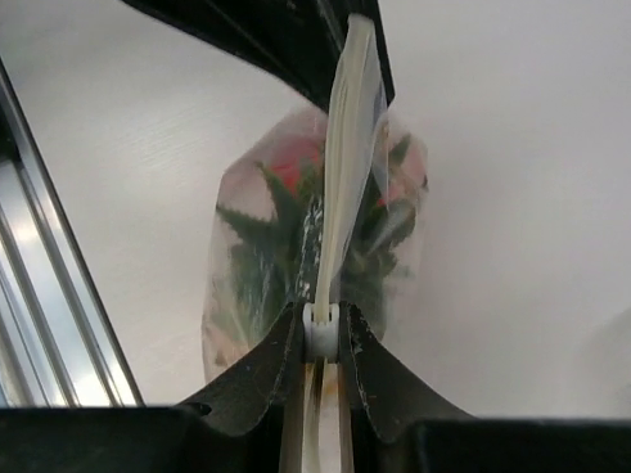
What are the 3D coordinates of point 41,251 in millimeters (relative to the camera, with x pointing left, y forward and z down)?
(226, 422, 12)

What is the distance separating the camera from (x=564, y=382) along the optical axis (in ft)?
1.311

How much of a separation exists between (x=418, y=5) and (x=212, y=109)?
0.217m

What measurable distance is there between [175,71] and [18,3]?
0.531ft

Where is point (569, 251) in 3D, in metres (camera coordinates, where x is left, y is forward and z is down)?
(-0.219, 0.423, 0.013)

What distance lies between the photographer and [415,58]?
46.1 centimetres

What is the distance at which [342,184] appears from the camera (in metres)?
0.129

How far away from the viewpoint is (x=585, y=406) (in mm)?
395

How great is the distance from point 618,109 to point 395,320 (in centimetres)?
28.7

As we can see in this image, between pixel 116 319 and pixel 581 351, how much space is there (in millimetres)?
383

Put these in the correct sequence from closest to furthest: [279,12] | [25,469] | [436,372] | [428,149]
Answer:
[25,469]
[279,12]
[436,372]
[428,149]

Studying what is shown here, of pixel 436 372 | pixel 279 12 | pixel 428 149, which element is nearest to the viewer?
pixel 279 12

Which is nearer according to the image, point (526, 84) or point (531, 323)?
point (531, 323)

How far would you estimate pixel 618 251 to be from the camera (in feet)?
1.388

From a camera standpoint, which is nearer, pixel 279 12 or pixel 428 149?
pixel 279 12

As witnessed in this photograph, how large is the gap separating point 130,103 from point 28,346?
0.220m

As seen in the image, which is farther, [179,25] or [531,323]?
[531,323]

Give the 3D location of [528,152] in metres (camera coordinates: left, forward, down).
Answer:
(-0.190, 0.442, -0.075)

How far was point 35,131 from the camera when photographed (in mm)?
445

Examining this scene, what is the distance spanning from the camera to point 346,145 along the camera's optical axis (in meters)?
0.127

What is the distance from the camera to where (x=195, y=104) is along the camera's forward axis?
450mm

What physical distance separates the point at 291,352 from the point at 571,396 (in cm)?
37.9

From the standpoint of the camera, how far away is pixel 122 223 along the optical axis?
428mm
